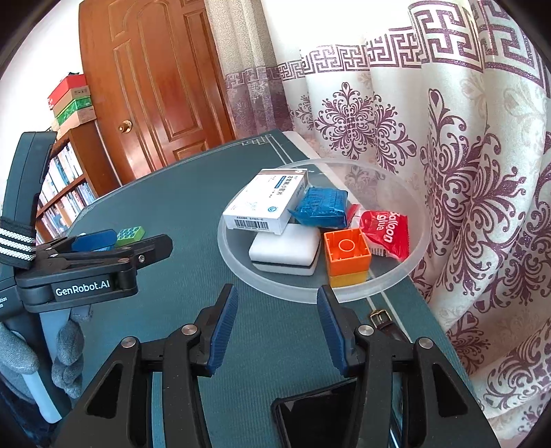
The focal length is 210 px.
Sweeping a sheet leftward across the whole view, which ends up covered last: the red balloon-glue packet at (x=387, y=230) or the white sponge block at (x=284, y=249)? The white sponge block.
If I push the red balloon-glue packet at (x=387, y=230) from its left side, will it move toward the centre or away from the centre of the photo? Away from the centre.
